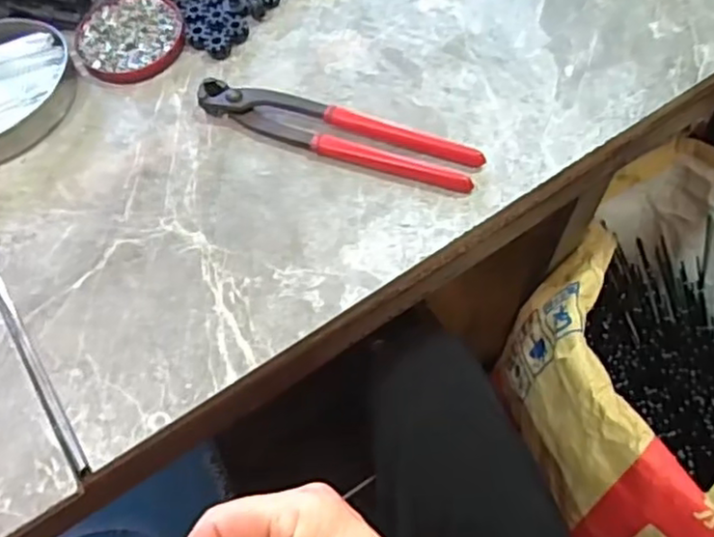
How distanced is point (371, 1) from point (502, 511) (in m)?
0.391

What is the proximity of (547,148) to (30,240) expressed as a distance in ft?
1.140

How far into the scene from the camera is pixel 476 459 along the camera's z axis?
478 mm

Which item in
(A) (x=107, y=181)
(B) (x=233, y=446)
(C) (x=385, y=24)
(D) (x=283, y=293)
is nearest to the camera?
(D) (x=283, y=293)

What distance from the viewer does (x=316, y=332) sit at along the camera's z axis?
40.1 centimetres

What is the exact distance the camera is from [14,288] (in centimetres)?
42.5

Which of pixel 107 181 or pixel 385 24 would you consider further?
pixel 385 24

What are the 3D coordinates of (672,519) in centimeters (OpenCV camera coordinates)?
(24.8, 19.7, 52.8)

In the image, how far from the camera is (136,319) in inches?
16.15

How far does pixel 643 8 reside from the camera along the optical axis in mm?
497

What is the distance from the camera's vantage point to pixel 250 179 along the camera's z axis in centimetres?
45.2

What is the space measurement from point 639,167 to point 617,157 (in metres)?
0.230

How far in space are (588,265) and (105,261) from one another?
1.353ft

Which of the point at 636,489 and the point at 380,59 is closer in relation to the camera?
the point at 380,59

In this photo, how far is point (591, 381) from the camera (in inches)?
21.86

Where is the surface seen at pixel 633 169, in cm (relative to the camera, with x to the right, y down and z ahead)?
(28.2, -10.1, 68.3)

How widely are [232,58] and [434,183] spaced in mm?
188

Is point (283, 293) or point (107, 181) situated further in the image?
point (107, 181)

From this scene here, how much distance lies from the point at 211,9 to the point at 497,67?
0.222m

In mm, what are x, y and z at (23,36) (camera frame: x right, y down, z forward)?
(-250, -174, 503)

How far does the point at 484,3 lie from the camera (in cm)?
51.0

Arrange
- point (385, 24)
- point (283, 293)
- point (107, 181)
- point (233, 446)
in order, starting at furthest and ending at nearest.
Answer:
point (233, 446)
point (385, 24)
point (107, 181)
point (283, 293)

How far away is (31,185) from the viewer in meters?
0.462
